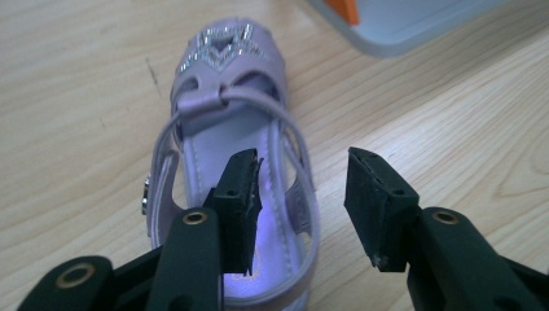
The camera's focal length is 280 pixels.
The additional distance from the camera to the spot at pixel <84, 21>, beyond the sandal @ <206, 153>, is 10.5 centimeters.
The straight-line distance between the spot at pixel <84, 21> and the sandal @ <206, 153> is 20.3 centimeters.
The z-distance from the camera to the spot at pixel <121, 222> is 15.6 centimeters.
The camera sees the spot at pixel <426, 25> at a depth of 19.7 centimeters.
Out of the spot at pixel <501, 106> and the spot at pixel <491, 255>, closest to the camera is the spot at pixel <491, 255>.
